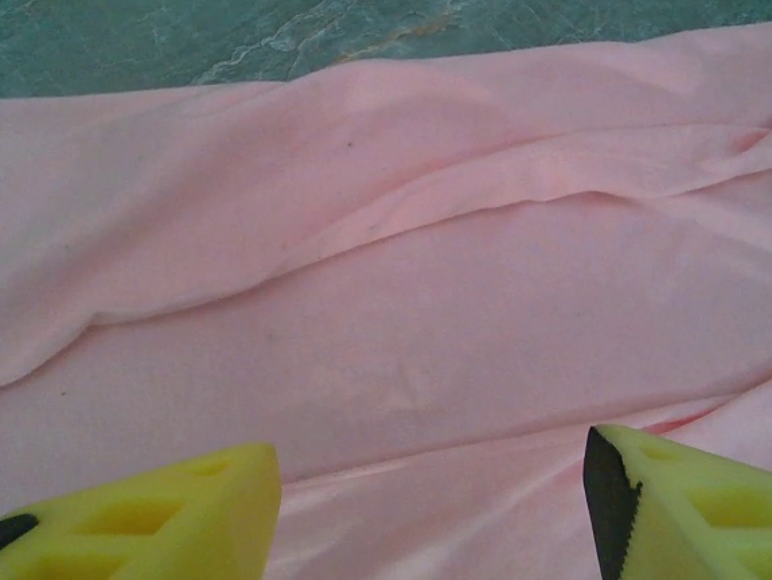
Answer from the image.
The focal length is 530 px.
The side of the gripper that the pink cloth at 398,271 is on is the left.
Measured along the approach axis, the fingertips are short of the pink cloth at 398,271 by 10.9cm.
